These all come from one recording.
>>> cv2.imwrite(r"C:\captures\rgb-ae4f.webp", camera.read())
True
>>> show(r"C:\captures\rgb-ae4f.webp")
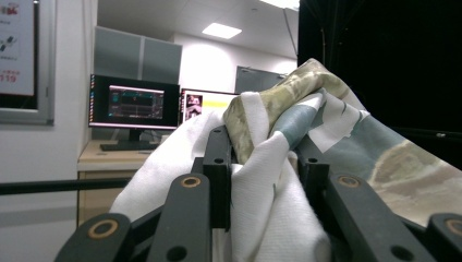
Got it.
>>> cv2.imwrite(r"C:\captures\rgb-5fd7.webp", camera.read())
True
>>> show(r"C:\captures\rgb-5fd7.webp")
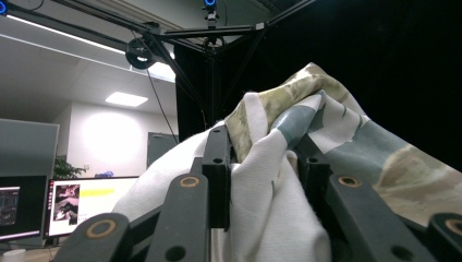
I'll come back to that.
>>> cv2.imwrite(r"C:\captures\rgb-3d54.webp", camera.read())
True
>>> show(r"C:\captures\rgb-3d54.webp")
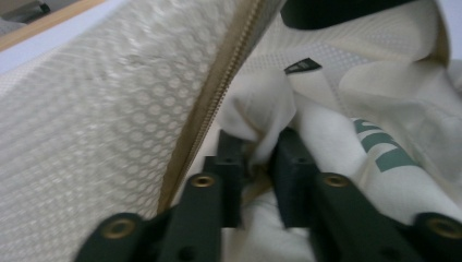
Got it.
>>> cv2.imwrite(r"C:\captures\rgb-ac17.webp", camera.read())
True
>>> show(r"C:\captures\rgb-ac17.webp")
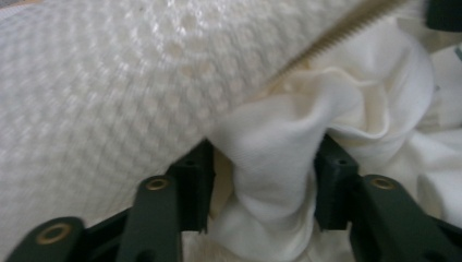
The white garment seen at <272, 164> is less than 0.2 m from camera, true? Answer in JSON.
{"value": true}

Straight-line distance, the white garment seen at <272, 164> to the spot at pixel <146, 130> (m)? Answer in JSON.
{"value_m": 0.04}

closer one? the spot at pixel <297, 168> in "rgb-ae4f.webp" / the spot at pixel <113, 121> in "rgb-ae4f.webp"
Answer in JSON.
{"value": "spot at pixel <297, 168> in \"rgb-ae4f.webp\""}

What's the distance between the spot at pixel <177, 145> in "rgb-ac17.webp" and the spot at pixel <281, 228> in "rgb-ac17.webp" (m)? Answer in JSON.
{"value_m": 0.05}

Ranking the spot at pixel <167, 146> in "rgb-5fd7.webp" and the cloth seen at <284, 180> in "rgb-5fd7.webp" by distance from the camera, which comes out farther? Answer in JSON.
{"value": "spot at pixel <167, 146> in \"rgb-5fd7.webp\""}

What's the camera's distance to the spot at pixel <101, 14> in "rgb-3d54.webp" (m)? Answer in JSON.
{"value_m": 0.29}

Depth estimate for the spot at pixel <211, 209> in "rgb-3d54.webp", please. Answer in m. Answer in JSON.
{"value_m": 0.06}

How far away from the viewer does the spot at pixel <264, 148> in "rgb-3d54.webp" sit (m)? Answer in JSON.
{"value_m": 0.09}

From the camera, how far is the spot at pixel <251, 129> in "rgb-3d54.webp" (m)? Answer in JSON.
{"value_m": 0.09}

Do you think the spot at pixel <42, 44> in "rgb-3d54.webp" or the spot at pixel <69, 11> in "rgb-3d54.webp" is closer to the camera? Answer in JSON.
{"value": "spot at pixel <42, 44> in \"rgb-3d54.webp\""}

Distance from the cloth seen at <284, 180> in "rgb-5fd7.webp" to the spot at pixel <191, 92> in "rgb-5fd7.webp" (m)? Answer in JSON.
{"value_m": 1.44}

